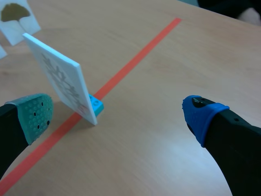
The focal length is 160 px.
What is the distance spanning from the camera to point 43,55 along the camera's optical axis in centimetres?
20.3

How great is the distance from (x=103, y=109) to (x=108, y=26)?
0.909 feet

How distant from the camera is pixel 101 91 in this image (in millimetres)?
335

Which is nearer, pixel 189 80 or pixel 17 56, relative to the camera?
pixel 189 80

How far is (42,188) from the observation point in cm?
23.6

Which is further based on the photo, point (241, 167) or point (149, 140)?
point (149, 140)

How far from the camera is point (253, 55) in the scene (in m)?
0.386

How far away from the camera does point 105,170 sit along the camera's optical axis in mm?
250

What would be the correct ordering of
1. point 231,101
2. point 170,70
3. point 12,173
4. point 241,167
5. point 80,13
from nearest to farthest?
point 241,167
point 12,173
point 231,101
point 170,70
point 80,13

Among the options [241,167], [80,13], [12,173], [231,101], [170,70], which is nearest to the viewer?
[241,167]

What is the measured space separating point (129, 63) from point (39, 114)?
0.988ft

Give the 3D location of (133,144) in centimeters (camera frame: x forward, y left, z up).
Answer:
(27.3, 0.0, -8.1)

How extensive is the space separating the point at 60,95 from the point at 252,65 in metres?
0.428

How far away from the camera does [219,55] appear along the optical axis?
39.0 centimetres

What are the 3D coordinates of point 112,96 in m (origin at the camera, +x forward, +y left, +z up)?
(0.328, 0.042, 0.001)

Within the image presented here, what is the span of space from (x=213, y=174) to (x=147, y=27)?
398 mm

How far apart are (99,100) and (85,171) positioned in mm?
133

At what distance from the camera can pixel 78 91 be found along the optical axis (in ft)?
0.723

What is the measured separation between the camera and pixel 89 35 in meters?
0.441

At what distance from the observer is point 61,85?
24.5 centimetres

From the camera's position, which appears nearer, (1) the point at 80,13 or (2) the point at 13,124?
(2) the point at 13,124

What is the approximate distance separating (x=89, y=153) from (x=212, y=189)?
0.199 metres

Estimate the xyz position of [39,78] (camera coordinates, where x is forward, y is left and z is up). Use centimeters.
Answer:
(35.5, 21.0, 4.2)
